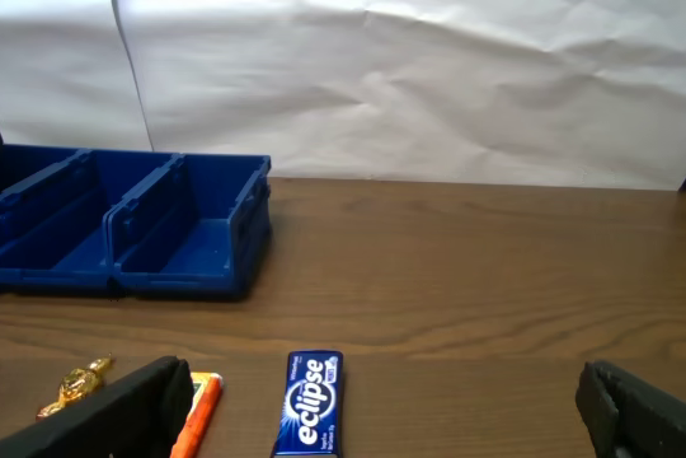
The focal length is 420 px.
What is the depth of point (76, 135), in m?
0.56
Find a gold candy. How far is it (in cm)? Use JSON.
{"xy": [74, 384], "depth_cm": 27.1}
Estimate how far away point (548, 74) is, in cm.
56.1
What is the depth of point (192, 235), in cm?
46.1
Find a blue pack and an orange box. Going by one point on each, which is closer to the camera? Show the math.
Blue pack: at (309, 406), depth ≈ 25.8 cm
Orange box: at (198, 410), depth ≈ 9.0 cm
Comparison: 9.0 < 25.8
Answer: orange box
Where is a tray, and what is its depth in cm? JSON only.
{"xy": [126, 229], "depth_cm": 34.8}
